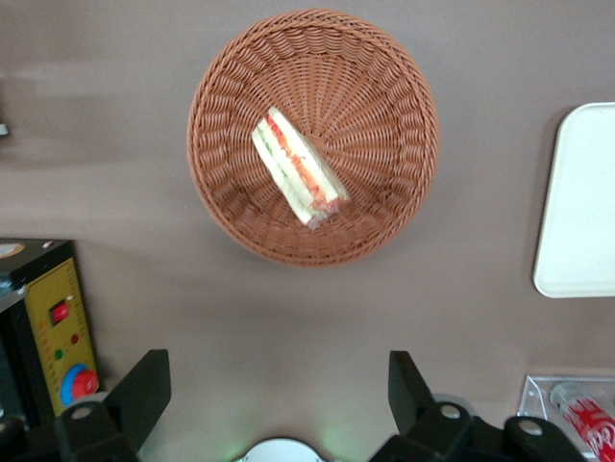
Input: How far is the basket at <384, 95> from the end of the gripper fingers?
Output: about 38.0cm
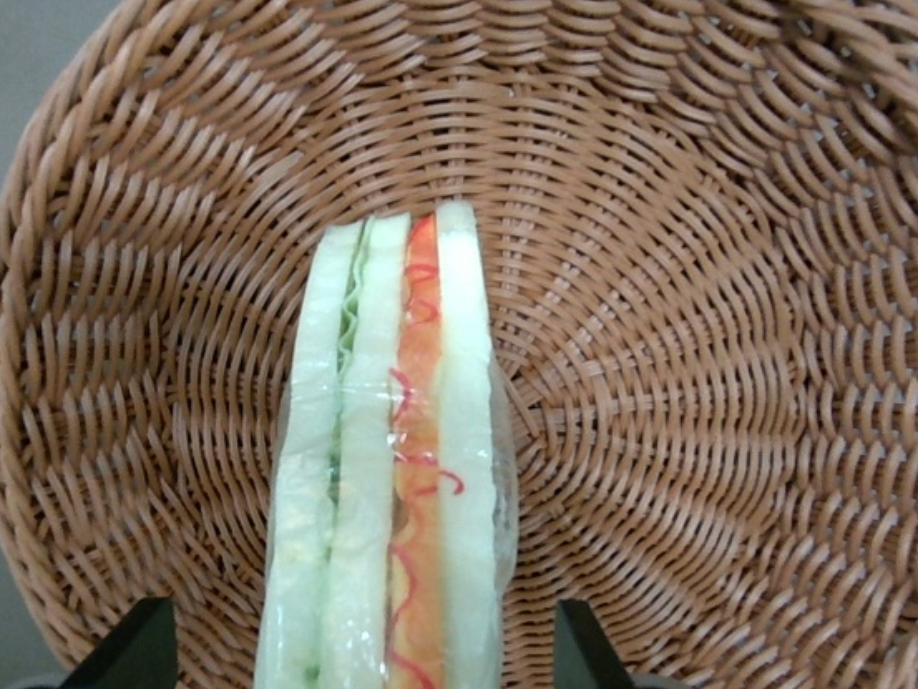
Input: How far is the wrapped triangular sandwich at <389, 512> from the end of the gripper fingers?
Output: about 3.9cm
